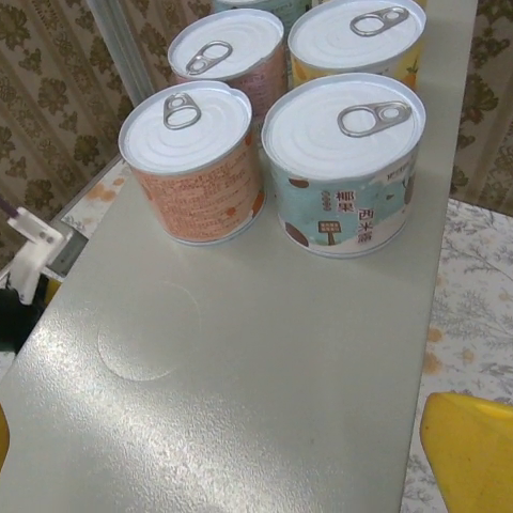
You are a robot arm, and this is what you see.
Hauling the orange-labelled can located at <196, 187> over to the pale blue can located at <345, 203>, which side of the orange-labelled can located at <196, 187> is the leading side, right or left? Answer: right
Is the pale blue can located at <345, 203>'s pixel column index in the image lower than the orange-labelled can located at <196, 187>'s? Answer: no
